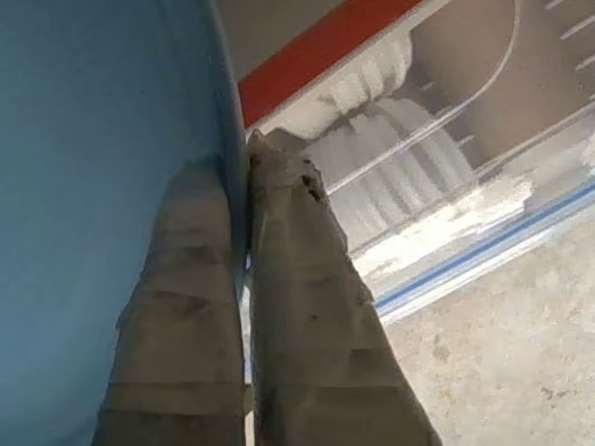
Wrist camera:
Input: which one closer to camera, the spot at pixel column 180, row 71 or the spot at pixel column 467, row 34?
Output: spot at pixel column 180, row 71
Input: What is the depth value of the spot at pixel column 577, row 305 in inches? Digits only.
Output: 24.4
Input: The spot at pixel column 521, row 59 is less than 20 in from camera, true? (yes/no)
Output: yes
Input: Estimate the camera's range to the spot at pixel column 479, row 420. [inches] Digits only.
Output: 26.1
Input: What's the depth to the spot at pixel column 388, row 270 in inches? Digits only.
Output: 13.8
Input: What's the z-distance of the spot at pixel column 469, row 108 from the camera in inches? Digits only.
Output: 13.3
